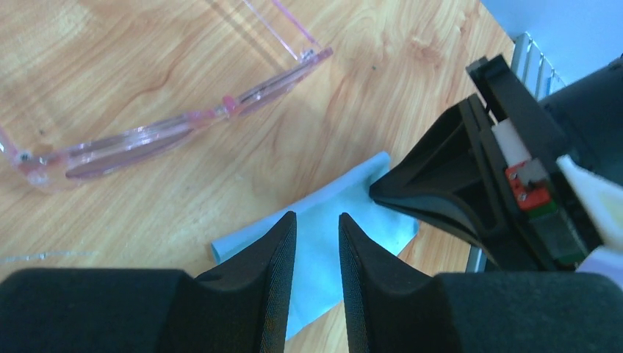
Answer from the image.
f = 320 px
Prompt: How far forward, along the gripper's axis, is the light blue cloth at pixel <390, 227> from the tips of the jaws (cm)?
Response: Still 3.4 cm.

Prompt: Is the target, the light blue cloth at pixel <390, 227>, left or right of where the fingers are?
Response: Right, that's it.

